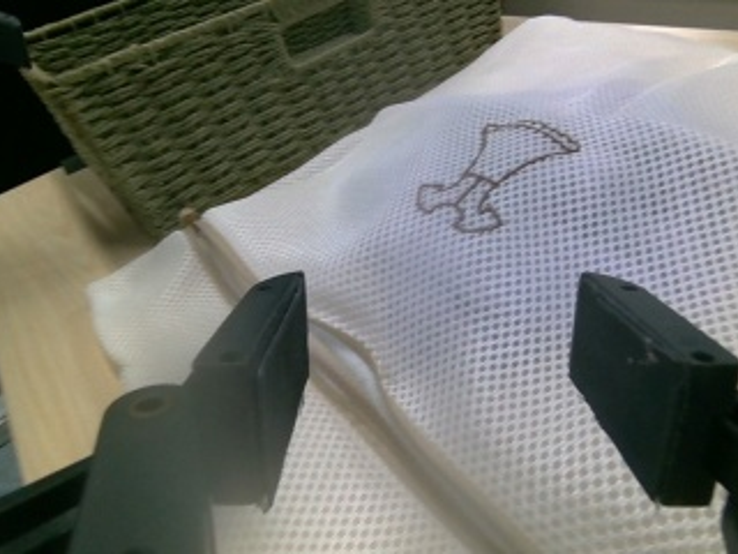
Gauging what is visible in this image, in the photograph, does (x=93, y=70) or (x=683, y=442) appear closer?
(x=683, y=442)

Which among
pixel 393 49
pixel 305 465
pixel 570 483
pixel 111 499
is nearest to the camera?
pixel 111 499

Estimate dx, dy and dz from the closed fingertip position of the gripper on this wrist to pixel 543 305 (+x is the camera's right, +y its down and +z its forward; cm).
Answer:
(5.0, 0.4, 7.1)

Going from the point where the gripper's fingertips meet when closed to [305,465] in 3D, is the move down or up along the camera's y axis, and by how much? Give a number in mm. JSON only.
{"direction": "down", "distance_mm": 68}

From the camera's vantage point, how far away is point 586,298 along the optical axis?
9.2 cm

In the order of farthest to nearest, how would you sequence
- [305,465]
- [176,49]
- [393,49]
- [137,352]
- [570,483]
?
[393,49] > [176,49] > [137,352] > [305,465] > [570,483]

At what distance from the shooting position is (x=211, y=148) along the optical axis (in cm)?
36.5

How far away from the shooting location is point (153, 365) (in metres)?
0.27

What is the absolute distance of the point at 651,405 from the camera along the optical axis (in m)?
0.07

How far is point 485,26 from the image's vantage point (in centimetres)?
46.8

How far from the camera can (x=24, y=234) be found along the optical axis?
44.4cm

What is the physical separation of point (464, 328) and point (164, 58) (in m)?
0.27

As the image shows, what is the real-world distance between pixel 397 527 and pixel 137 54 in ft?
1.00

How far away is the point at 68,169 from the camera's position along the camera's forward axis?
51.8 cm

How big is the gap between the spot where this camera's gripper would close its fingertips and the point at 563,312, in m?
0.09

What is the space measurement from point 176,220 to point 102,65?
0.11 m

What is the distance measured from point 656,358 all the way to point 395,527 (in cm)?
13.3

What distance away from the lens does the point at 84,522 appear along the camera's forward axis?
0.05 meters

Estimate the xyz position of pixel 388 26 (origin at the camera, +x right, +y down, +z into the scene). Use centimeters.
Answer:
(1.6, -20.5, 40.9)

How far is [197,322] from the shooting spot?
0.28 meters

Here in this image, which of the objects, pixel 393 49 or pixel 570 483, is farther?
pixel 393 49

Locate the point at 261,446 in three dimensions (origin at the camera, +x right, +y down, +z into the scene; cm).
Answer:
(-1.6, 2.5, 7.4)

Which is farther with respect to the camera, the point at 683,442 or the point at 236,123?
the point at 236,123

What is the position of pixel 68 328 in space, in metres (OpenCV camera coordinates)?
(-0.189, 0.033, 0.325)

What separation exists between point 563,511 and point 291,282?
0.353ft

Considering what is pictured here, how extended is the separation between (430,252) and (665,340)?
0.14 m

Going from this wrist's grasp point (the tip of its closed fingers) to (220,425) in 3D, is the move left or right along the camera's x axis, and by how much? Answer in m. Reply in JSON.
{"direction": "left", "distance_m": 0.036}
